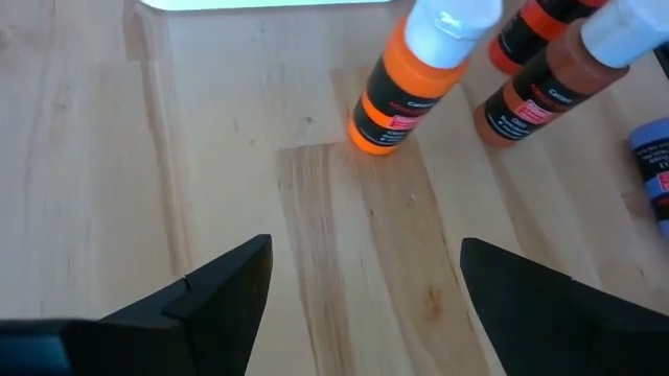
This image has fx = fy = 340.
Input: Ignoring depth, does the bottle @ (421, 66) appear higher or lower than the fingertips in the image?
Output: higher
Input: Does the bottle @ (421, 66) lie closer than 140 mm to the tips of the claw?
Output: yes
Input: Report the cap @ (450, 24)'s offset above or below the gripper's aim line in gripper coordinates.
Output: up 6.8 cm
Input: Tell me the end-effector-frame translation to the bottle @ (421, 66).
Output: right 2.1 cm; up 5.6 cm; forward 3.6 cm
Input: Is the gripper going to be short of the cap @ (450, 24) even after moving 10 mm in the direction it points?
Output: yes
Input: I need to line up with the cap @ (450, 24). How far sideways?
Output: right 2.5 cm
